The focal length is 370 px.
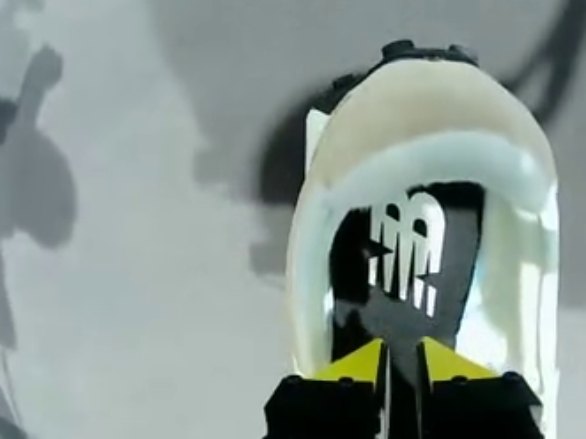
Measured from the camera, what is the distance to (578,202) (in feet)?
0.510

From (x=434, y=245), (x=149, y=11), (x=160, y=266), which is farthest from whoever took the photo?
(x=160, y=266)

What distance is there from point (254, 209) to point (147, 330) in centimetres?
11.6

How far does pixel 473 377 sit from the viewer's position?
0.251 ft

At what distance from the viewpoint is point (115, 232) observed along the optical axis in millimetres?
214

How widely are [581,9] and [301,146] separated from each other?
16.4 centimetres

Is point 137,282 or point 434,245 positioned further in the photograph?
point 137,282

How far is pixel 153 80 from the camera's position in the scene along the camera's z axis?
18.5cm

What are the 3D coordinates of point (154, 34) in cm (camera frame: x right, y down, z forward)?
(-8.2, -9.6, 17.8)

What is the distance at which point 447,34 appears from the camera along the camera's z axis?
0.150 meters

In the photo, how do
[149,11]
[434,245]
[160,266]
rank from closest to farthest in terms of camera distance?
1. [434,245]
2. [149,11]
3. [160,266]

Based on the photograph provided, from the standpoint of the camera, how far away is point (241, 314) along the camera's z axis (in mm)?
210

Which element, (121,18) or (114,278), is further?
(114,278)

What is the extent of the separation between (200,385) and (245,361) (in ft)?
0.145

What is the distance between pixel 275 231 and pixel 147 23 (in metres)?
0.135

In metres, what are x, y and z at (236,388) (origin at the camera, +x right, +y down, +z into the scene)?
(-0.043, 0.108, 0.228)

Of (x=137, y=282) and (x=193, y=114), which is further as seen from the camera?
(x=137, y=282)

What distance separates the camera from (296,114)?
17.4 cm

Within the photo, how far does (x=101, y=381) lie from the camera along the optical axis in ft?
0.845

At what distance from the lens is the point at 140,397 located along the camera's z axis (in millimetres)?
251

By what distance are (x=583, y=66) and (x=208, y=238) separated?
21.9cm

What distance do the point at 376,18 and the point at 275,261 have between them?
130mm

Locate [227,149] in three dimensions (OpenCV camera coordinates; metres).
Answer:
(-0.034, -0.034, 0.186)
